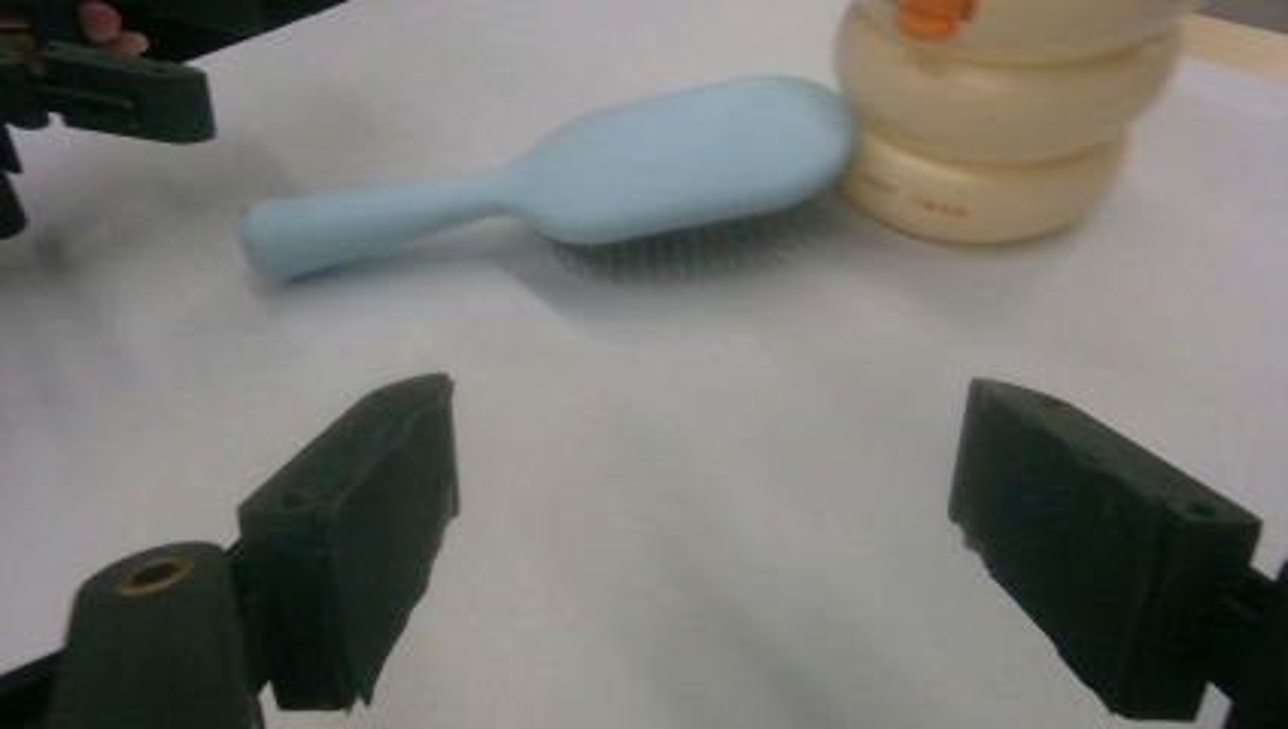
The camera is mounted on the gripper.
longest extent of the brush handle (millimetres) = 97
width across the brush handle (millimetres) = 23
